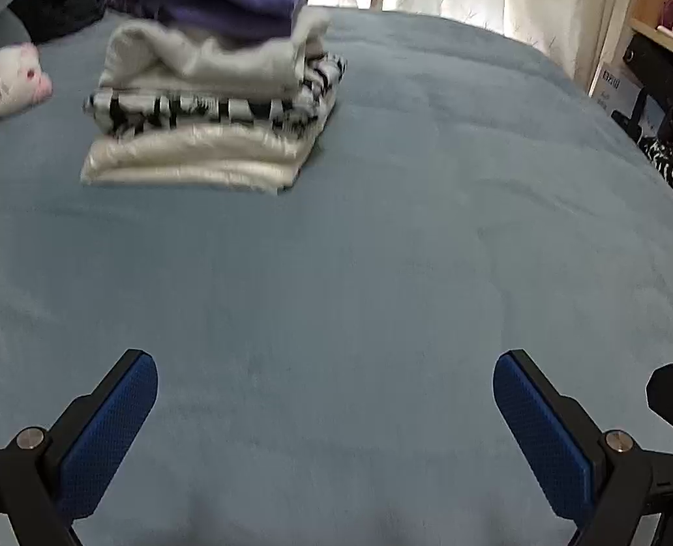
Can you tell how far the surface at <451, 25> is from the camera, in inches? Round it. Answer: 42 in
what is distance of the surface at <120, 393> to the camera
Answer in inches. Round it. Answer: 3 in
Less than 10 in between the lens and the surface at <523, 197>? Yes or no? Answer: No
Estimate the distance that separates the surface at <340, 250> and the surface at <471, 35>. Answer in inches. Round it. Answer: 40 in
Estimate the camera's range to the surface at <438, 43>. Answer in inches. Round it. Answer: 36 in
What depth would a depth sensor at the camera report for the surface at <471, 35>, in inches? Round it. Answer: 40 in
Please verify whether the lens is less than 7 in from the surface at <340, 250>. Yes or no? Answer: No
